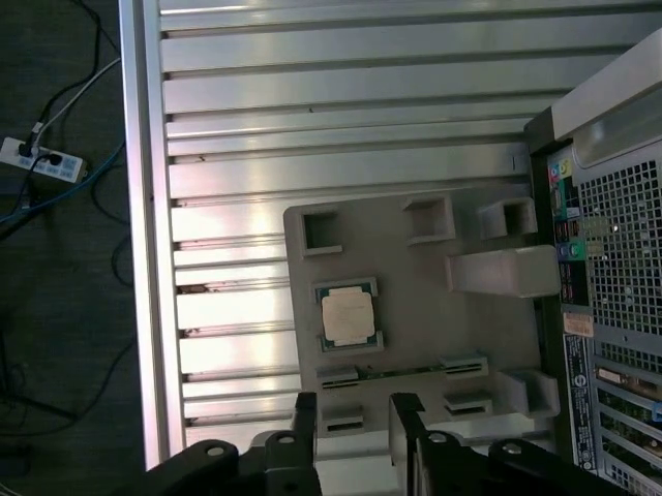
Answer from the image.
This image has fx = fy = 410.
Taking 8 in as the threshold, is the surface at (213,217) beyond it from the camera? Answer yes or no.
yes
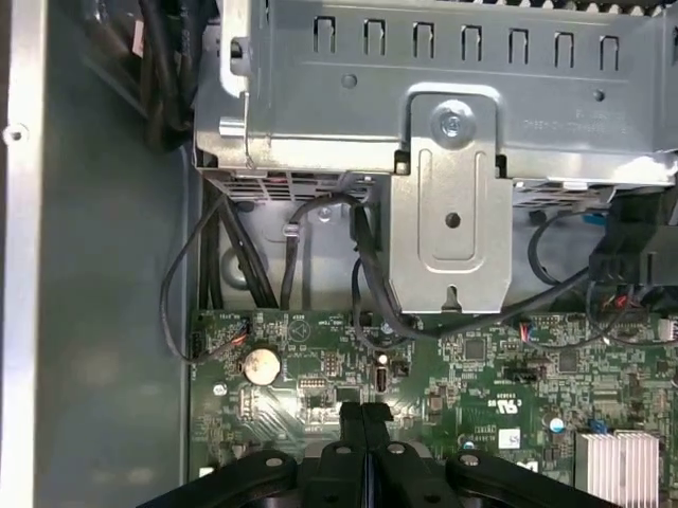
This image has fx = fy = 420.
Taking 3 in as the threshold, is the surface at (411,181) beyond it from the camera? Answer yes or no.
yes
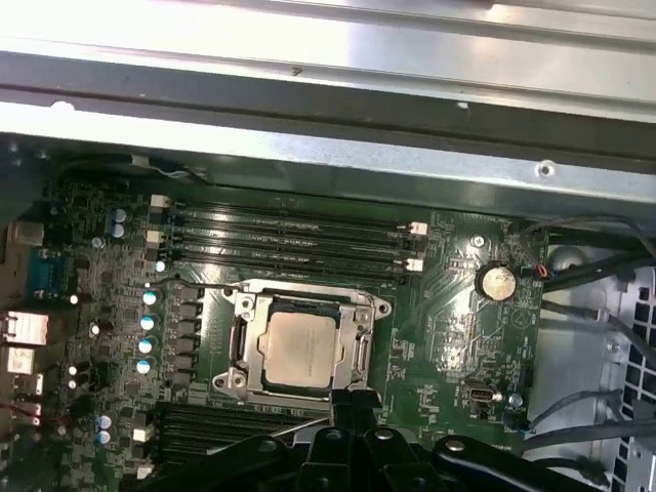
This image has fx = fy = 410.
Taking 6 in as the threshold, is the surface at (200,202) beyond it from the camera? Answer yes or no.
yes
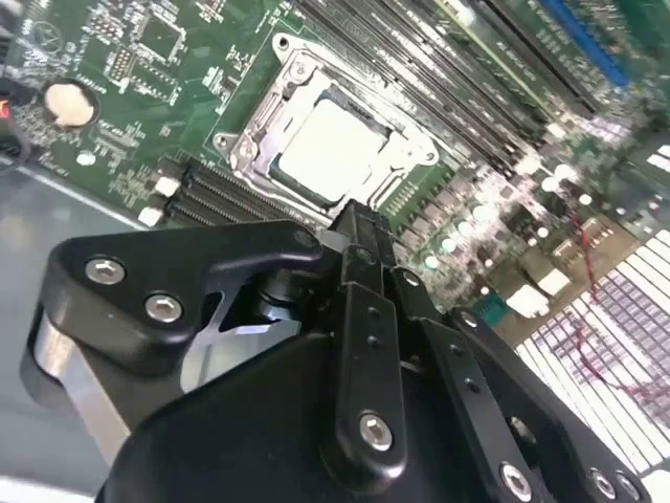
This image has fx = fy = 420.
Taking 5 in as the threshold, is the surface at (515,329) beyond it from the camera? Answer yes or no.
yes
